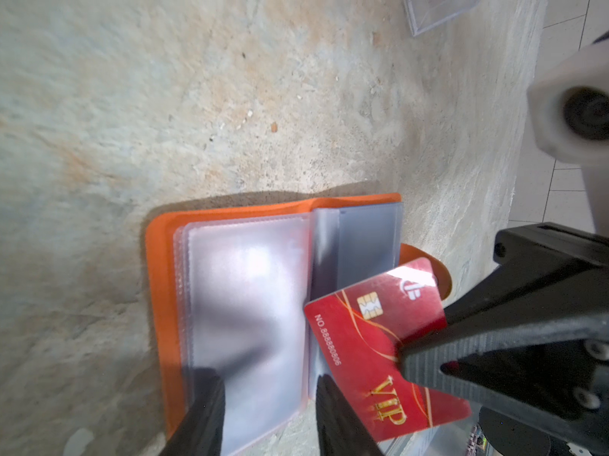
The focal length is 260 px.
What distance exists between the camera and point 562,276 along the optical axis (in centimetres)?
11.8

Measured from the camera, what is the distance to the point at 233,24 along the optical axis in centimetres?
8.6

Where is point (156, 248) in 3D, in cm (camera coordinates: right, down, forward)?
(-4.5, 0.6, 7.1)

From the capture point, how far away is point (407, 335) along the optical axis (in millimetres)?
119

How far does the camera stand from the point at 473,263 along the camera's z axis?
0.420 meters

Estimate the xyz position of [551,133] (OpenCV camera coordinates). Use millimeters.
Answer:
(91, -33, 113)

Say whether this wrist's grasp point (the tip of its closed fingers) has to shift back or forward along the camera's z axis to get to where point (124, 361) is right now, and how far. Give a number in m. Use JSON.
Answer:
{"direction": "back", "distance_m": 0.020}

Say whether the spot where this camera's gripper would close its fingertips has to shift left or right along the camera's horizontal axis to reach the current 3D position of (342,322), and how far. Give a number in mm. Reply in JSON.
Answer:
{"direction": "right", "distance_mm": 30}

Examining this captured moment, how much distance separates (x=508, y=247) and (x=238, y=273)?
0.146m

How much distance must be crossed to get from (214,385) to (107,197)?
0.064 meters

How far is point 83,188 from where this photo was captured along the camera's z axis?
59 mm

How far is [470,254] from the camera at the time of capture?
1.291 feet

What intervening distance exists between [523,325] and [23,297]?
0.158m

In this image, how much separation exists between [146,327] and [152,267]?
19 millimetres

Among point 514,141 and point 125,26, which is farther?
point 514,141

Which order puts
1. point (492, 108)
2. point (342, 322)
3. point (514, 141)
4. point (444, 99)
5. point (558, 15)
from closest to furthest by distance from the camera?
point (342, 322), point (444, 99), point (492, 108), point (514, 141), point (558, 15)

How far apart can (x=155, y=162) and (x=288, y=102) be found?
0.060 m

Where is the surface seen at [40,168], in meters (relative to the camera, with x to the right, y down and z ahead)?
(-0.063, -0.014, 0.053)

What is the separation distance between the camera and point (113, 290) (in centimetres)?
6.6

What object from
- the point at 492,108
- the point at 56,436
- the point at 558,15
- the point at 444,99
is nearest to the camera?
the point at 56,436

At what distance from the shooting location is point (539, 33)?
1.631 ft

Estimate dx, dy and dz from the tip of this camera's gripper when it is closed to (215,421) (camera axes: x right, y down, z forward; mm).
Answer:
(-12, -3, -20)

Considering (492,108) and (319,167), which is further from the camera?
(492,108)

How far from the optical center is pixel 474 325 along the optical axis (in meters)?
0.113

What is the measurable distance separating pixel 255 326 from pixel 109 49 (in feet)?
0.306

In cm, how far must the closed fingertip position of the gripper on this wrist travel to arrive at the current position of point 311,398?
5.4

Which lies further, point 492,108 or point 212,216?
point 492,108
